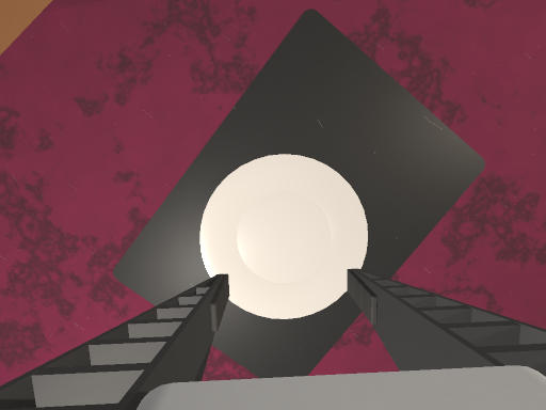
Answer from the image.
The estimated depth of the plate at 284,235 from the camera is 37.2 centimetres.
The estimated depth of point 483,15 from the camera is 34.9 centimetres.
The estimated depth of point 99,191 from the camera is 36.3 centimetres.
